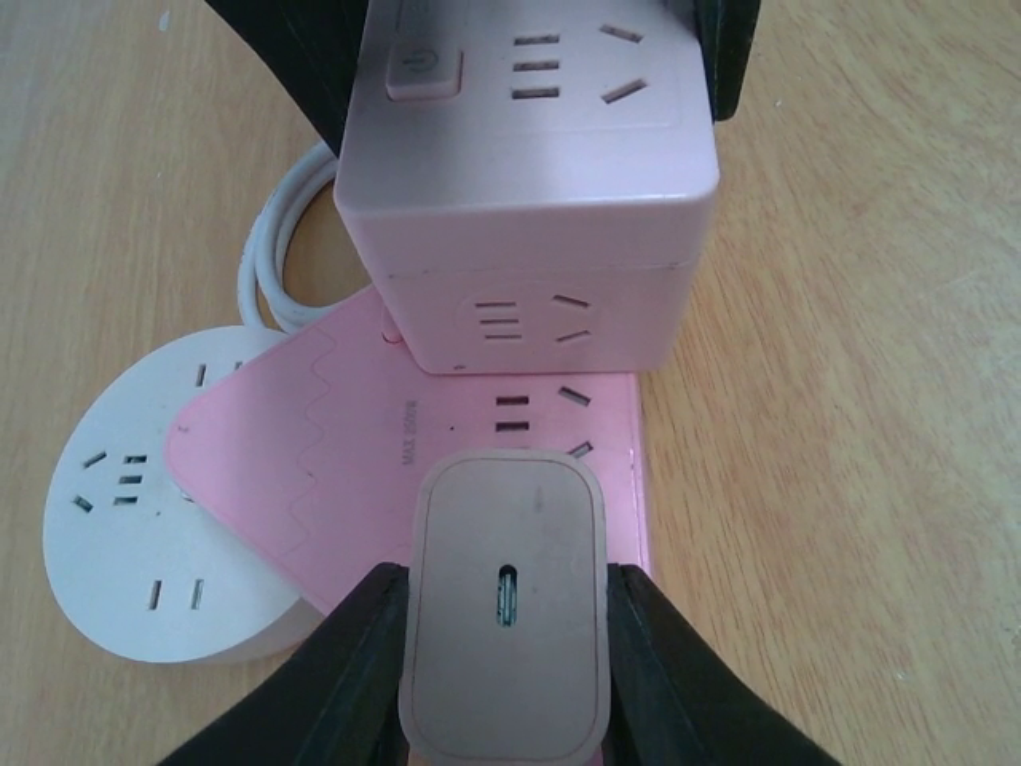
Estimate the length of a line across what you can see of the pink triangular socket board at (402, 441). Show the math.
Real size ≈ 11.1 cm
Endpoints: (171, 473), (641, 410)
Apparent size = √((641 − 171)² + (473 − 410)²) = 474 px
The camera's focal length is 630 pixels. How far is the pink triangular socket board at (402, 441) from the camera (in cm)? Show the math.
Distance = focal length × real size / apparent size = 630 × 11.1 / 474 = 14.8 cm
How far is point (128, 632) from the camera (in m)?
0.167
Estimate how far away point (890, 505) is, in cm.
13.9
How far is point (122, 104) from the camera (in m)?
0.374
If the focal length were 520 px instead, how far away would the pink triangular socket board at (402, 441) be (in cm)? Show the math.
Distance = focal length × real size / apparent size = 520 × 11.1 / 474 = 12.2 cm
